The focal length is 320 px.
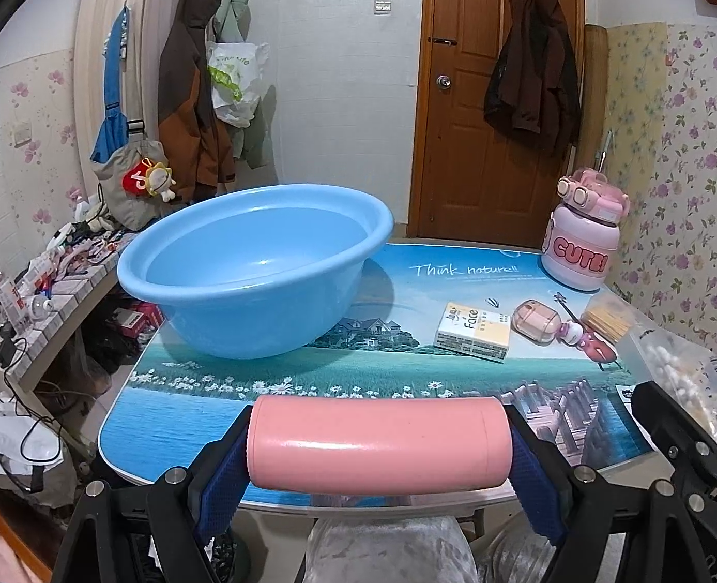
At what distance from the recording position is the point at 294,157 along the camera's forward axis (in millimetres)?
1598

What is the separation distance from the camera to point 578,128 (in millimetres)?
1229

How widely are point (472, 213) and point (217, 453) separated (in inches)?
71.84

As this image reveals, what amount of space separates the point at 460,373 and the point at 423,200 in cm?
157.0

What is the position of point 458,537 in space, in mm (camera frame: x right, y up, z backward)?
(73, -185, -178)

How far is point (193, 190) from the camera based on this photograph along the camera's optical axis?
1.032 metres

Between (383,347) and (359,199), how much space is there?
0.161 meters

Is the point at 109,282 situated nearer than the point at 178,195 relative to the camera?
Yes

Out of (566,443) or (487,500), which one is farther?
(566,443)

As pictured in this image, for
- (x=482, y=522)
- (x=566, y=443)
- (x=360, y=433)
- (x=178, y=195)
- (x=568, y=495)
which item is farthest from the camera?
(x=178, y=195)

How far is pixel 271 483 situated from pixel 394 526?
144mm

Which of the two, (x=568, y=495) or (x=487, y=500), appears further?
(x=487, y=500)

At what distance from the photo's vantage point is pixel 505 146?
1.458 metres

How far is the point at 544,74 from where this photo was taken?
1.051m

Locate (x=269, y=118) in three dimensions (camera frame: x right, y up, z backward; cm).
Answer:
(-48.2, 93.0, -147.4)

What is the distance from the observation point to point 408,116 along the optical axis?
1.445m

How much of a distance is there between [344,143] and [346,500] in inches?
65.33

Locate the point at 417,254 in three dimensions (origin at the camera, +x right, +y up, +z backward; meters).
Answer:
(0.081, 0.051, -0.434)

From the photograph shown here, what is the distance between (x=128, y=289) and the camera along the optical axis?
0.608 feet

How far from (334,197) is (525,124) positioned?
134.2 centimetres

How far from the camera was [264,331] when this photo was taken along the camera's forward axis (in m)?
0.218

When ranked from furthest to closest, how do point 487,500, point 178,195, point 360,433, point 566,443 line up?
point 178,195 > point 566,443 > point 487,500 > point 360,433

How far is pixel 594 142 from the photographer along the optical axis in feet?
3.908
